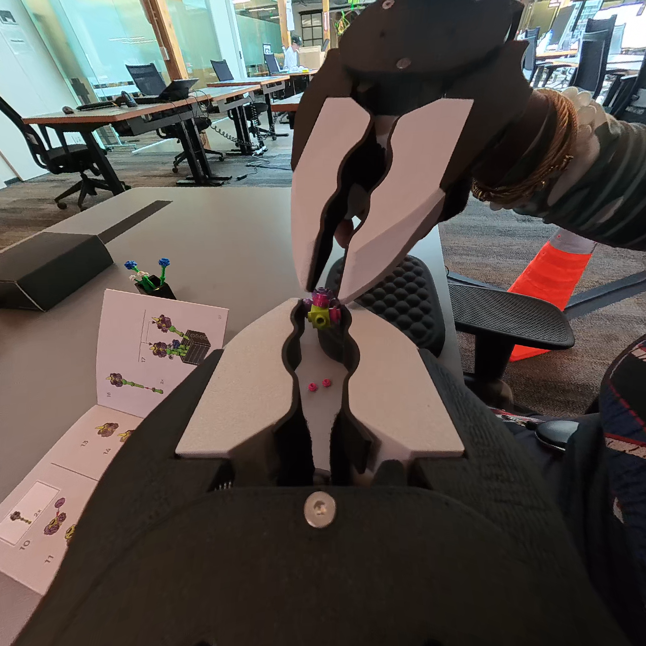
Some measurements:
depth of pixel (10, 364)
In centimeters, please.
28.2 centimeters
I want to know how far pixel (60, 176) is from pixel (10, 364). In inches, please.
198.0 inches
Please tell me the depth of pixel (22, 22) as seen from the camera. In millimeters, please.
3389 millimeters
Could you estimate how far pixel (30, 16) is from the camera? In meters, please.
3.440 meters
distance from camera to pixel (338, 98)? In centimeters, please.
12.6 centimeters
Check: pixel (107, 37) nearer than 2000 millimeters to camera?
no
